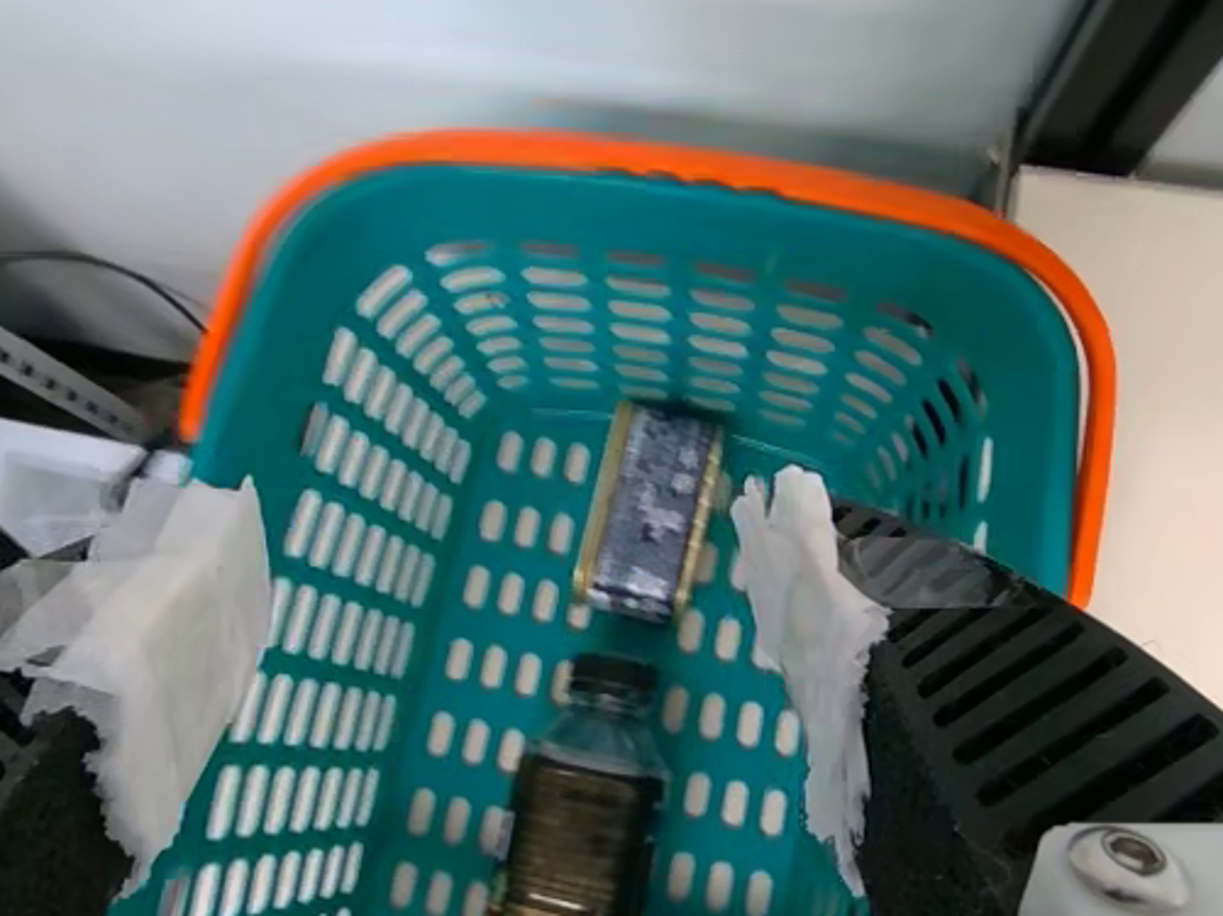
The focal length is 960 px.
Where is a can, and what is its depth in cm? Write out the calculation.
Pixel: (655, 511)
Edge pixels: (623, 612), (675, 406)
Size in pixels = √((675 - 623)² + (612 - 406)²) = 212 px
Real size ≈ 9.9 cm
Depth = focal length × real size / size in pixels = 960 × 9.9 / 212 = 44.8 cm
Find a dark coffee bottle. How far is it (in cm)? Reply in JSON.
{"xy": [574, 880], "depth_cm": 38.3}
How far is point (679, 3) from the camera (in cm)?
38.7
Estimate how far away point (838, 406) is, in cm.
41.8
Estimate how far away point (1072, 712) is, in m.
0.086
